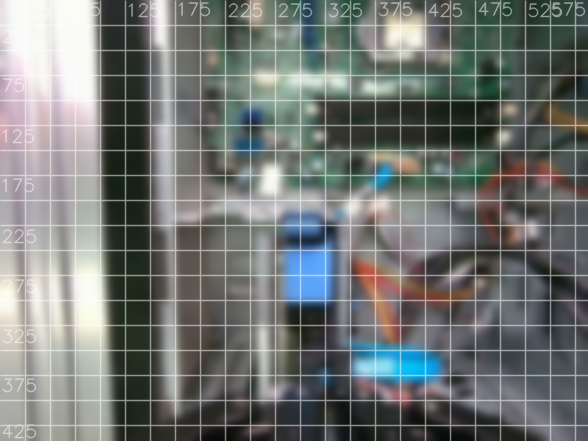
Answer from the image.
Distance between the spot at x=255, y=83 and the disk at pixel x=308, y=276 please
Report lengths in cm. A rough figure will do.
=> 19 cm.
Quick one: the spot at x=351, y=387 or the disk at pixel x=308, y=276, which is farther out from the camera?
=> The disk at pixel x=308, y=276.
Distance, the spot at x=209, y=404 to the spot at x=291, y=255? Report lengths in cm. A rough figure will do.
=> 8 cm.
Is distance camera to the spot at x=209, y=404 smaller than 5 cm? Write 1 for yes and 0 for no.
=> 0
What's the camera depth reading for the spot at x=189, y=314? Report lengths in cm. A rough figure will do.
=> 26 cm.
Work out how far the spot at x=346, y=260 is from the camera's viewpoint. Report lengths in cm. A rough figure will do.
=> 18 cm.
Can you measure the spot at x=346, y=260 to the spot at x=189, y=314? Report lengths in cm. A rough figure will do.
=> 14 cm.
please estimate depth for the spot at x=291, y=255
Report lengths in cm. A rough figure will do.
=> 17 cm.
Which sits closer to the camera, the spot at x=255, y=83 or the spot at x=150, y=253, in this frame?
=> The spot at x=150, y=253.
